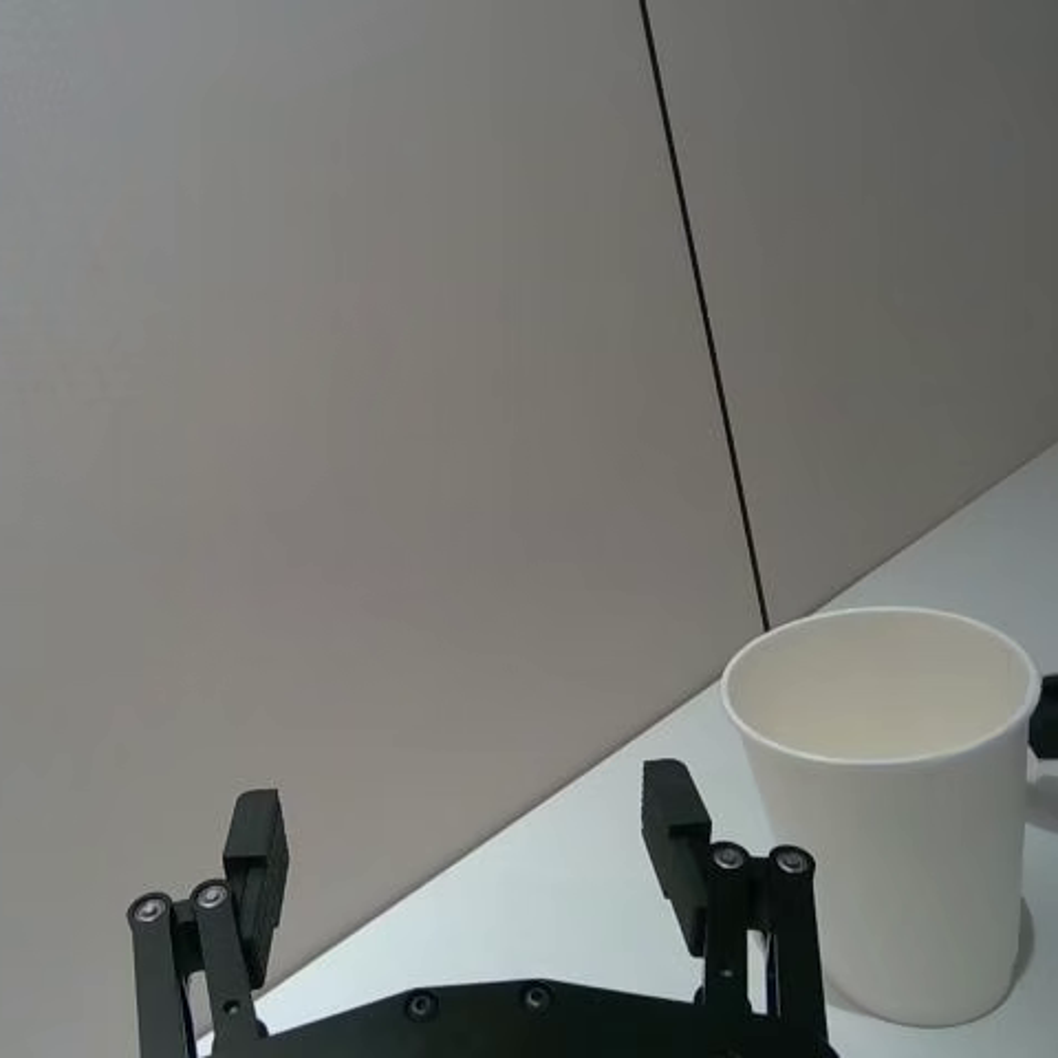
the white paper cup estimated length - 0.13 meters
breadth of the white paper cup - 0.07 meters
camera range to the white paper cup - 0.30 meters
